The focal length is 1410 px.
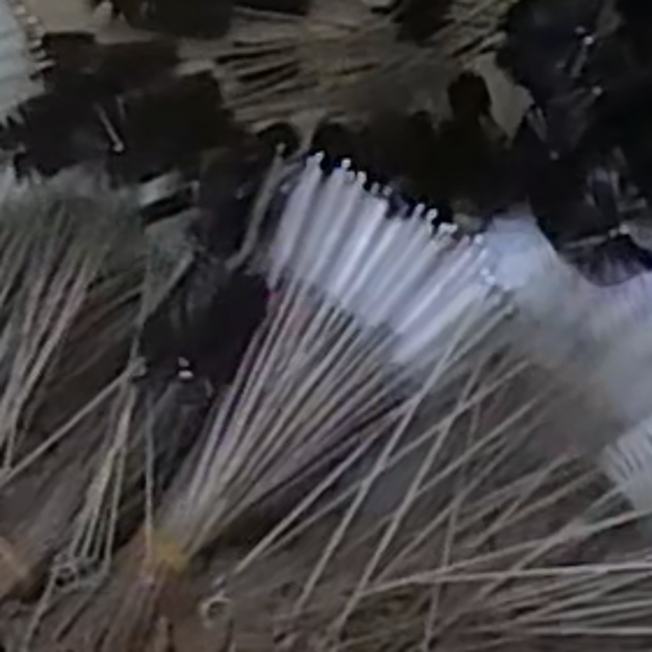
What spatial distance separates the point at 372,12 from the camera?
0.75m

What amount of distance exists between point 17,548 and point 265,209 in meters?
0.15

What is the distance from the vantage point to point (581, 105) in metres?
0.50

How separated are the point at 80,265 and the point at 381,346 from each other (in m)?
0.13

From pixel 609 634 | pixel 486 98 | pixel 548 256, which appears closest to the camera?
pixel 609 634

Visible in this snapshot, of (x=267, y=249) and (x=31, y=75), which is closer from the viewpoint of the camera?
(x=267, y=249)

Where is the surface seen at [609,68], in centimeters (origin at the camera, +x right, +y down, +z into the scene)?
(9.9, -9.0, 49.1)

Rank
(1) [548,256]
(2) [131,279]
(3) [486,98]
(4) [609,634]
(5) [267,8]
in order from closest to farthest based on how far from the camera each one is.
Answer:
(4) [609,634], (1) [548,256], (2) [131,279], (3) [486,98], (5) [267,8]

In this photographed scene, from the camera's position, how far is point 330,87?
691 mm

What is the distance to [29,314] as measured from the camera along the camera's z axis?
54.7 cm

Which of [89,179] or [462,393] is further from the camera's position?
[89,179]

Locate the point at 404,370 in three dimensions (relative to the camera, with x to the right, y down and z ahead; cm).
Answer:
(2.8, 1.5, 50.9)

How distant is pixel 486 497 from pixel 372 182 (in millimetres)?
118

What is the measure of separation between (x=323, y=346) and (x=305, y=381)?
0.01 metres

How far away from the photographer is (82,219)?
1.915ft

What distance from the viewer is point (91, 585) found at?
47.9 cm

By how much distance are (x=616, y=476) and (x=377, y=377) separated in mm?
92

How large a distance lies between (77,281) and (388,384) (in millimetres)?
134

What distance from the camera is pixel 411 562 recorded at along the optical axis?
479mm

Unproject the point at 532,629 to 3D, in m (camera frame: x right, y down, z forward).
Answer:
(0.066, 0.097, 0.465)

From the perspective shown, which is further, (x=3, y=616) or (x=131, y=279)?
(x=131, y=279)

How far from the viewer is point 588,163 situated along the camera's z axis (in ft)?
1.64

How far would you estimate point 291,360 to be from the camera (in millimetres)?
507
